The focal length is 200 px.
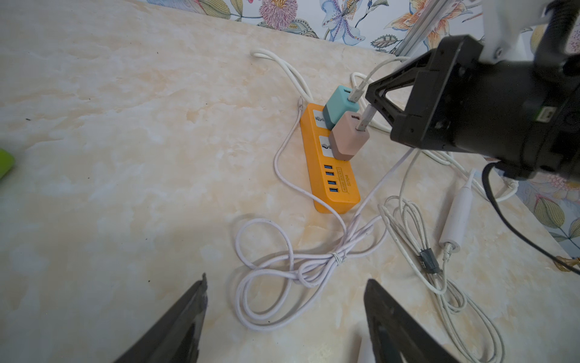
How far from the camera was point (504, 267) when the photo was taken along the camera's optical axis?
32.2cm

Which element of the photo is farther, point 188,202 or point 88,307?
point 188,202

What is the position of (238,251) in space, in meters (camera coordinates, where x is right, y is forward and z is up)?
(-0.048, 0.199, -0.068)

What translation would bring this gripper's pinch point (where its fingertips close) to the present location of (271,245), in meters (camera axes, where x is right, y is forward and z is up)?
(-0.017, 0.120, -0.017)

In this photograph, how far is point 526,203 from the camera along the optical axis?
1.632ft

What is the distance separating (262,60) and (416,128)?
13.13 inches

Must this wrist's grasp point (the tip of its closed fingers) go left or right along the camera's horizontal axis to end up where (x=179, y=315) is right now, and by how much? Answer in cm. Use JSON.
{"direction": "left", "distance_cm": 3.9}

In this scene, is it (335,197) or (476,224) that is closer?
(335,197)

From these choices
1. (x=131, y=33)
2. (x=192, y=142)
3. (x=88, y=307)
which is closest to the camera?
(x=88, y=307)

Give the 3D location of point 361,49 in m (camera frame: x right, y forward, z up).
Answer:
(0.213, 0.584, 0.342)

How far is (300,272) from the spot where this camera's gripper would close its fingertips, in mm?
114

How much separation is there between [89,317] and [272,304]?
135mm

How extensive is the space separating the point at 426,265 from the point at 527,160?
7.53 inches

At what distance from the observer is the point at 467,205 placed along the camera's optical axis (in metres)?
0.337

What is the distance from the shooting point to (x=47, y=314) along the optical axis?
0.139 metres

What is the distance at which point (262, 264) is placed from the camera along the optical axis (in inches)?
7.87

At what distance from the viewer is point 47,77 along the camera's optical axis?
22.4cm

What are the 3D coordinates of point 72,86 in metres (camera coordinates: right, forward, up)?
(-0.243, 0.229, 0.096)

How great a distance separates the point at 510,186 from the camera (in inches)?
17.89

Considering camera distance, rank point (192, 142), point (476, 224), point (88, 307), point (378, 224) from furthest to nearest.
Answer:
point (476, 224), point (378, 224), point (192, 142), point (88, 307)

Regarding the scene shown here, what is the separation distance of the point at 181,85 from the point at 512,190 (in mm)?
664

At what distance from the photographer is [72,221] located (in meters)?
0.168

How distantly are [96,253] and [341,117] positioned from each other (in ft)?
0.904

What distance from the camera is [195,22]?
14.80 inches

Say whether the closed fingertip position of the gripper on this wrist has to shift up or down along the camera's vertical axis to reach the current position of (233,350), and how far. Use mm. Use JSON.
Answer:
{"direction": "down", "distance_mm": 79}

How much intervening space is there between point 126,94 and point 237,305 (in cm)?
26.1

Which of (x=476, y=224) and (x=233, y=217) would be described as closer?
(x=233, y=217)
